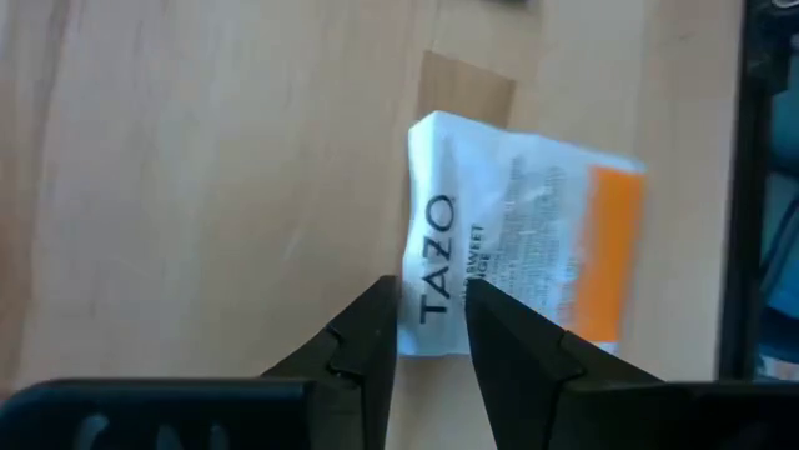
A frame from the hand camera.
(1) Tell me the gap between the fingertips and the white-and-orange sachet at (x=524, y=244).
[A] 29 millimetres
[B] 130 millimetres
[C] 62 millimetres
[D] 275 millimetres
Solution: A
